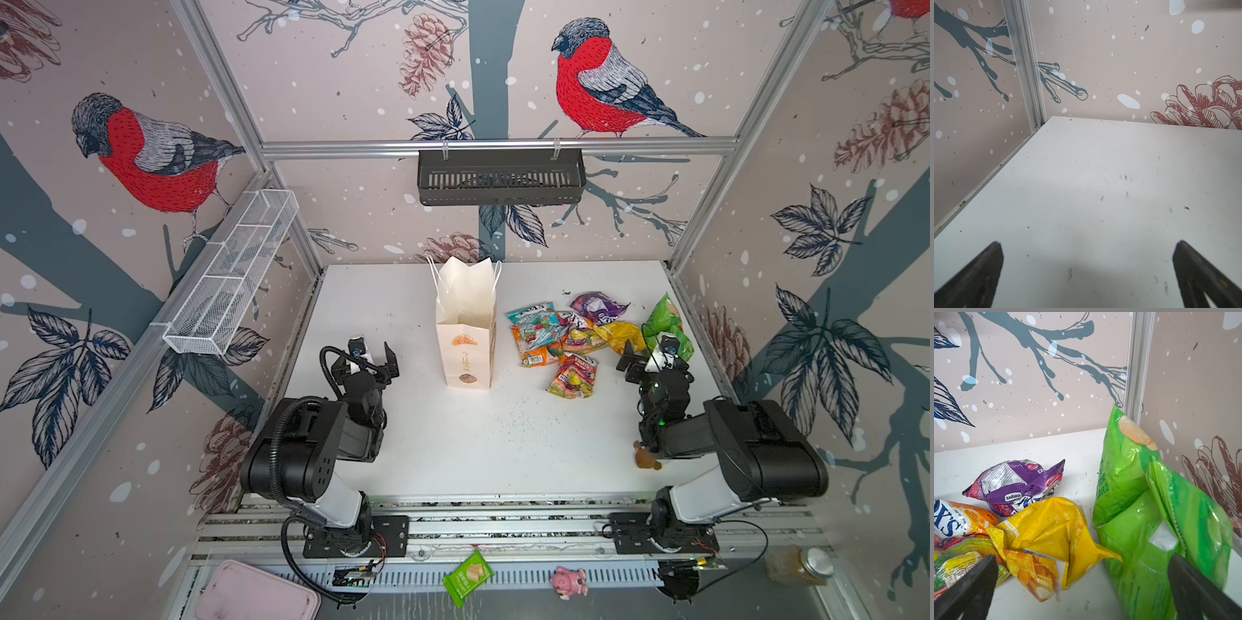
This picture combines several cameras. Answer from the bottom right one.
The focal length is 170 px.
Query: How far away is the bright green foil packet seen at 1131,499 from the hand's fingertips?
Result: About 0.099 m
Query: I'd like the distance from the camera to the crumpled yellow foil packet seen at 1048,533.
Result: About 0.170 m
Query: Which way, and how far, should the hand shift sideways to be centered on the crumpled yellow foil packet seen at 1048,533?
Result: 0.033 m left
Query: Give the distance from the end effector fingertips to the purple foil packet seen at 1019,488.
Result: About 0.172 m
